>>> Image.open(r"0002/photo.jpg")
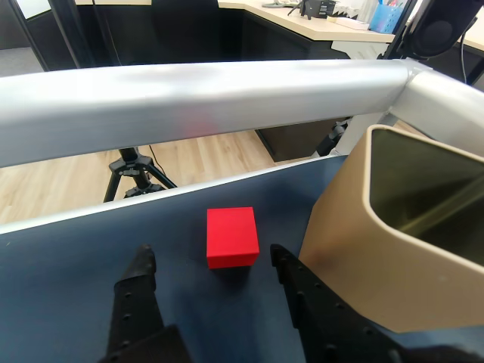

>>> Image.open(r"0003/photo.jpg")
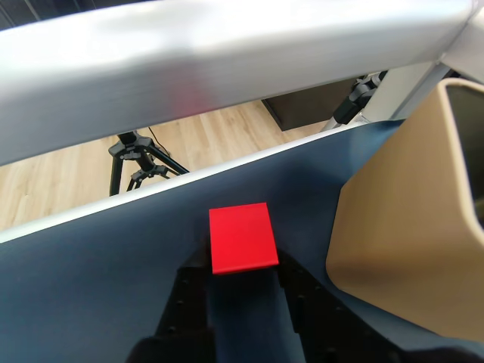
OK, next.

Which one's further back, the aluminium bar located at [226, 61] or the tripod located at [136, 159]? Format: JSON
{"answer": "tripod"}

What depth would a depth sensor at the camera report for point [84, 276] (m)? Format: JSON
{"answer_m": 0.110}

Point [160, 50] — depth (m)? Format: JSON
{"answer_m": 0.065}

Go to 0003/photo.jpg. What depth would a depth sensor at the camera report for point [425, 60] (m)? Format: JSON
{"answer_m": 0.116}

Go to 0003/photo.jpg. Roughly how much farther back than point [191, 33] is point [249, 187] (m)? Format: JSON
{"answer_m": 0.067}

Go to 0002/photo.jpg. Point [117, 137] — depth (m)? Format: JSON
{"answer_m": 0.101}

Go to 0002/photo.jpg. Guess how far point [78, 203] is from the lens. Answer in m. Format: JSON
{"answer_m": 0.780}

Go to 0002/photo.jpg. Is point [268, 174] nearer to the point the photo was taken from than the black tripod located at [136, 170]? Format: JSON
{"answer": true}

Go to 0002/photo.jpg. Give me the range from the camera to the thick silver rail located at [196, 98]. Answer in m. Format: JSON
{"answer_m": 0.100}

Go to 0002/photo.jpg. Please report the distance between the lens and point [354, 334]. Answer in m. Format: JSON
{"answer_m": 0.062}

